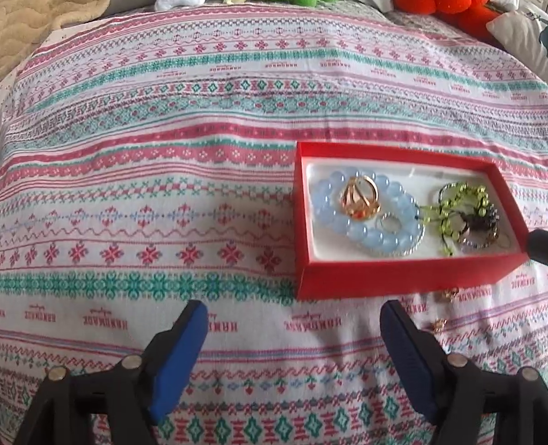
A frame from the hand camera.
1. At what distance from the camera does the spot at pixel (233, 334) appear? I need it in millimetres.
161
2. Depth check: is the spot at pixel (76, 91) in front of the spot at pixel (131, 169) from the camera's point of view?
no
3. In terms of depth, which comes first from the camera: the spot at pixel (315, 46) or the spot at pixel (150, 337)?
spot at pixel (150, 337)
